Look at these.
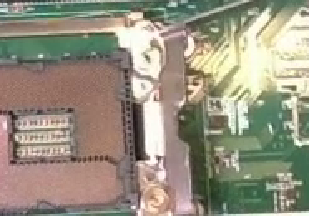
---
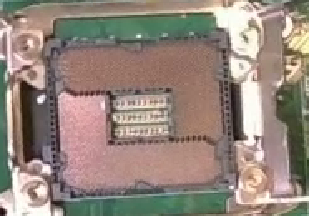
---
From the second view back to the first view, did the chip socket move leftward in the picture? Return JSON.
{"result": "yes"}
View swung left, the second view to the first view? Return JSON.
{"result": "no"}
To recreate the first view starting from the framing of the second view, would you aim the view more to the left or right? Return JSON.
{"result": "right"}
